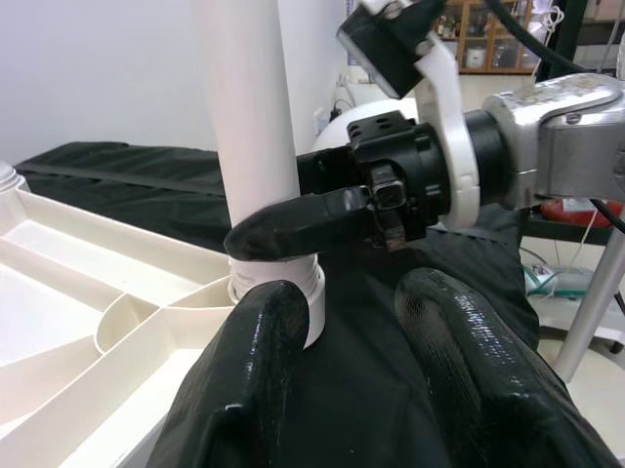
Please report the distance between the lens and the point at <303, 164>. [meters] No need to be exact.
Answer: 0.21 meters
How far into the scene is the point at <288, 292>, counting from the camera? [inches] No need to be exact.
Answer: 4 inches
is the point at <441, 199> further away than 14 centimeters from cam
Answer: Yes
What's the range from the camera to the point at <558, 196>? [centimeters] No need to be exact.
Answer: 19 centimeters
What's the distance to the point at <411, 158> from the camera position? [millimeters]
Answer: 176 millimeters
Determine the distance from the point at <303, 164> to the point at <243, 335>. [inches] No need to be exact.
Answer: 6 inches
